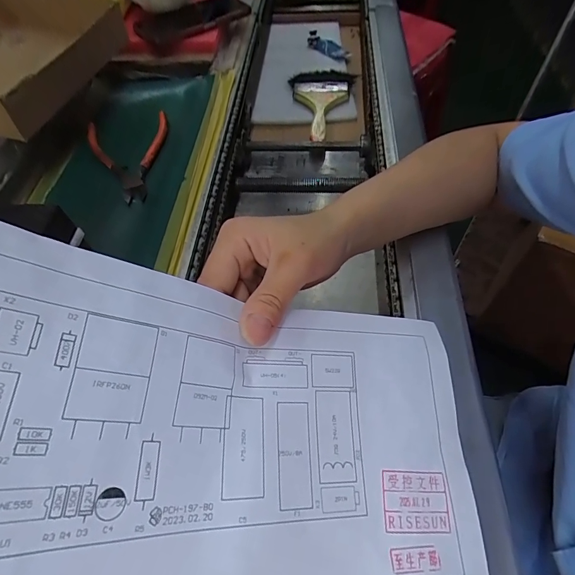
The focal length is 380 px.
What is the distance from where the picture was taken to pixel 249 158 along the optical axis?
59.5 centimetres

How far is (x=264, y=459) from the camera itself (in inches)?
7.28

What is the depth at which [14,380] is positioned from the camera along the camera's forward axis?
131 mm

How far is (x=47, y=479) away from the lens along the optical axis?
0.430 ft

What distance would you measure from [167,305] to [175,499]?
0.082 metres

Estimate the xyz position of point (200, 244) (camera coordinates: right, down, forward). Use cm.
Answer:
(-8.5, -4.3, 37.2)

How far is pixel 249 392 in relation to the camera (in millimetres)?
196

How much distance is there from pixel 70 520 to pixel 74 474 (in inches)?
0.58

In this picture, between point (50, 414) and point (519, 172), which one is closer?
point (50, 414)

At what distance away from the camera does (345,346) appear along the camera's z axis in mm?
221

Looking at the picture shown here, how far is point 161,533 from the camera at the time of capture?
5.91 inches

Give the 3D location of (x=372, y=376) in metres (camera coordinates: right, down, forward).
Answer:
(0.049, 0.051, 0.220)

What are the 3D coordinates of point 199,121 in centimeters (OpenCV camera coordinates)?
(-10.9, -20.5, 46.7)

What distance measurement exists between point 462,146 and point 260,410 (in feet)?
0.904

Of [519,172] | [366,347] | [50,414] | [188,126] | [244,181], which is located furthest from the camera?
[244,181]

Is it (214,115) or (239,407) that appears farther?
(214,115)

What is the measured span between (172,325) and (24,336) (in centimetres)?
5.6

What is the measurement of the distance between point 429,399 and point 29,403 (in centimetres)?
19.9

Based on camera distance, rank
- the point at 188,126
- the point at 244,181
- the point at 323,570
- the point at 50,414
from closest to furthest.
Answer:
the point at 50,414 < the point at 323,570 < the point at 188,126 < the point at 244,181

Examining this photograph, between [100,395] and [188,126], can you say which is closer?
[100,395]

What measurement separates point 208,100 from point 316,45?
481 mm

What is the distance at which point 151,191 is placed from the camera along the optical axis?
404 mm

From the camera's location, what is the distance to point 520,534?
0.342 meters
